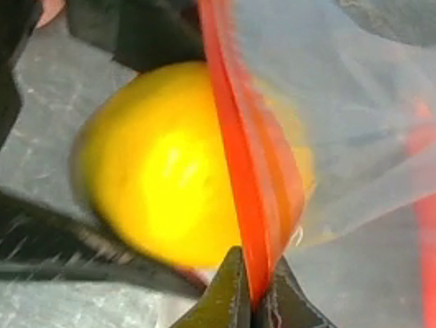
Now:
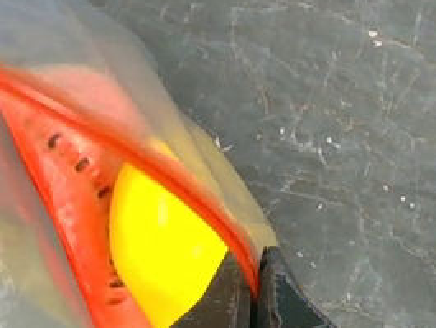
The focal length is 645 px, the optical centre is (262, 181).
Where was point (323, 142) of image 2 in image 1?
out of view
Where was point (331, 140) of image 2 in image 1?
out of view
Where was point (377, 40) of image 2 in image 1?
out of view
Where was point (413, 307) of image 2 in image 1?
out of view
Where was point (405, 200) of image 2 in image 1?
out of view
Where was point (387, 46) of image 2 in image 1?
out of view
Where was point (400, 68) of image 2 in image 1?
out of view
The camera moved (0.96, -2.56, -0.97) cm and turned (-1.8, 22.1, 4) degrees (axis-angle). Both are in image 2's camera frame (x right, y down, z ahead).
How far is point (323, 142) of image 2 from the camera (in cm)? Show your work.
In image 1: out of view, so can't triangulate
Estimated depth: about 41.0 cm
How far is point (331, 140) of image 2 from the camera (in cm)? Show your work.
In image 1: out of view, so can't triangulate
Estimated depth: about 41.1 cm
